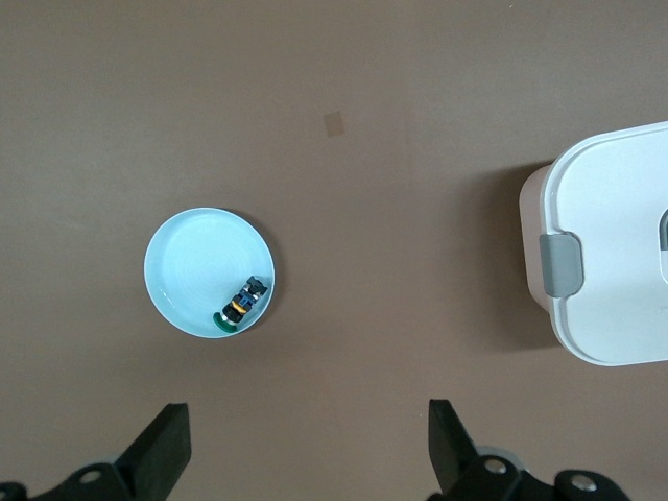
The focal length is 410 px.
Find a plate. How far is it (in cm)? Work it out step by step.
Position in the image: (193, 262)
Opposite edges: (161, 225), (257, 321)
Size in pixels = sqrt((257 - 161)^2 + (321 - 225)^2) = 136 px
True size ≈ 18.8 cm
Depth = focal length * true size / size in pixels = 410 * 18.8 / 136 = 56.7 cm
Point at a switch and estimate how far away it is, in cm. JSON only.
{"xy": [238, 303], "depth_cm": 54.4}
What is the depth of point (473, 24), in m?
0.511
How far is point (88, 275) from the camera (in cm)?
59.0
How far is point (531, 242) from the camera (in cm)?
48.1
